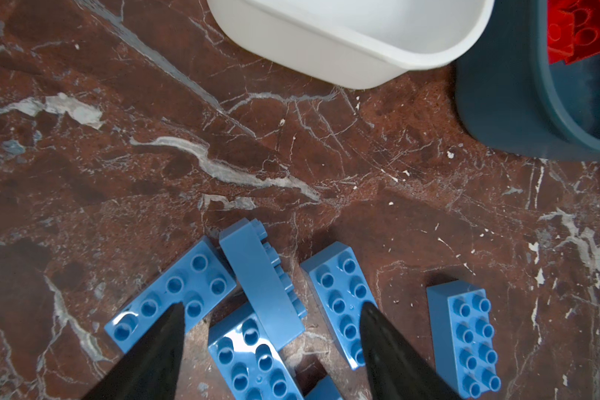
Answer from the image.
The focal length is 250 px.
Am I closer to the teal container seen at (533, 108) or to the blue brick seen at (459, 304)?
the blue brick

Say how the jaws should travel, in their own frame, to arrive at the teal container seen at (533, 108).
right 0.150 m, up 0.057 m, forward 0.078 m

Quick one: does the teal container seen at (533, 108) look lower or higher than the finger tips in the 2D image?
higher

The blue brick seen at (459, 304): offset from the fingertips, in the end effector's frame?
right 0.128 m, down 0.059 m, forward 0.051 m

